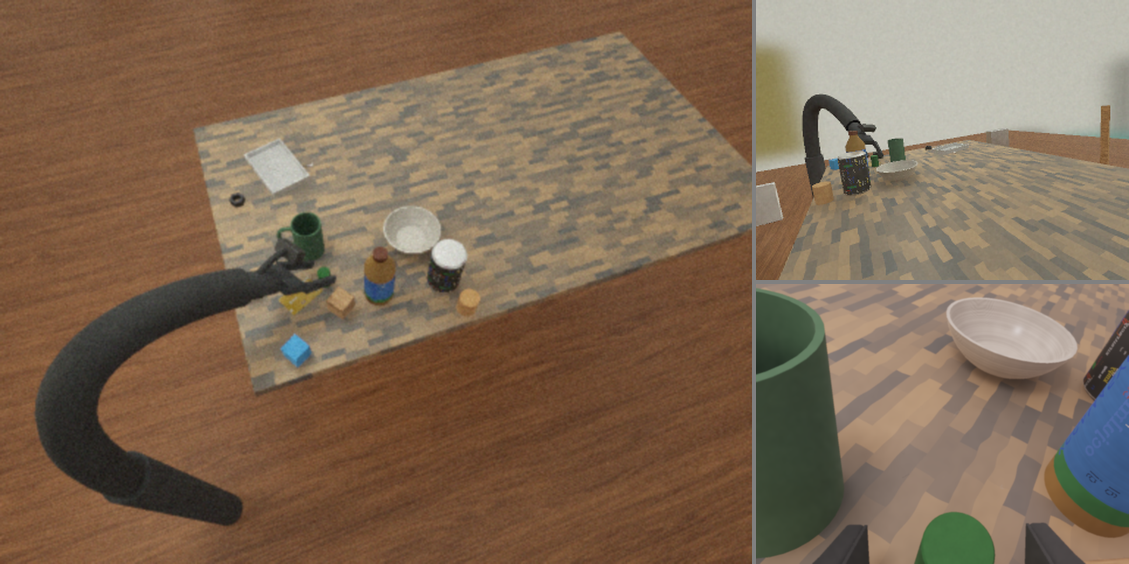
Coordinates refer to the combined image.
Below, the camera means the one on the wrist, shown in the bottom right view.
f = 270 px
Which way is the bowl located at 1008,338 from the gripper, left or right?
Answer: right
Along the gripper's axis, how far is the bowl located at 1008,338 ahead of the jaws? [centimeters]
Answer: 23.5
